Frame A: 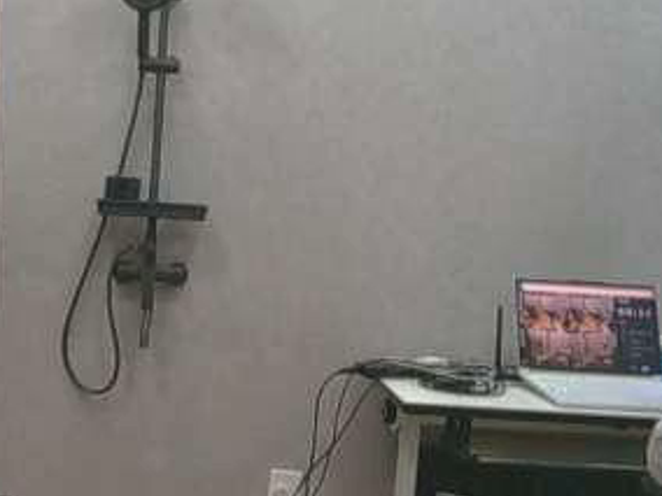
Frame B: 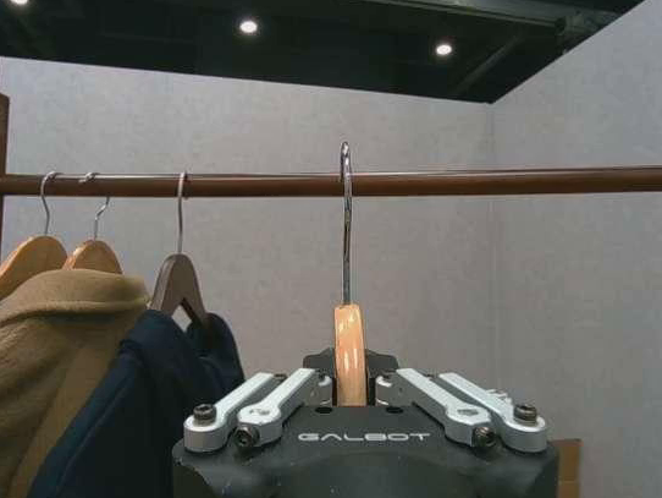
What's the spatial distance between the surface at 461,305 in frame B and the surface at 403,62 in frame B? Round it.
3.2 meters
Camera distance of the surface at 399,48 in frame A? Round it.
2.5 meters
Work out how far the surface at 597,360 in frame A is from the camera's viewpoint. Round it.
2.3 meters
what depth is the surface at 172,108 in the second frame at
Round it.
2.1 meters
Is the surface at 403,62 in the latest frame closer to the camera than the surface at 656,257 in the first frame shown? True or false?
false
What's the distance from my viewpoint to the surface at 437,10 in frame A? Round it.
2.5 meters
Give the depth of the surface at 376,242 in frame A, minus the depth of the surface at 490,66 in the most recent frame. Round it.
-2.0 meters
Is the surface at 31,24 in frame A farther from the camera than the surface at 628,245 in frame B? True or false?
true
